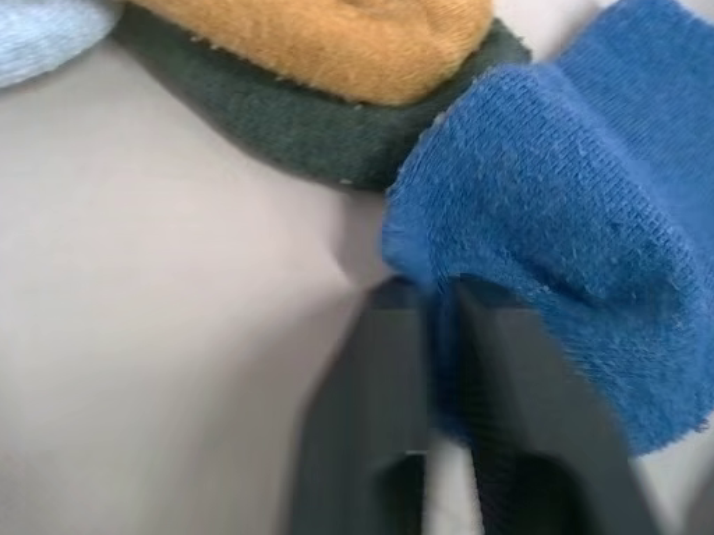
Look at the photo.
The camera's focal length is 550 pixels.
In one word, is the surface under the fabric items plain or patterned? Plain
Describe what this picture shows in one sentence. A dark gripper is closing on a blue knitted item that looks like a sock, with orange, dark green and pale blue fabric items nearby on a plain light surface.
Which is nearer to the camera, would you say: point (x=582, y=38) or the blue sock at (x=591, y=237)? Answer in a sentence. The blue sock at (x=591, y=237) is nearer.
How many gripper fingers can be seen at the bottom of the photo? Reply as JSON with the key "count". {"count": 2}
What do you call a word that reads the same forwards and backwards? A word that reads the same in both directions is called a palindrome.
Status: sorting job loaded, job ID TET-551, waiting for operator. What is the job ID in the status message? The job ID is TET-551.
If I drew a straight line from point (x=45, y=24) to the blue sock at (x=591, y=237), how long would it be? A rough figure will do. Tell me briefly. Straight line: 10cm.
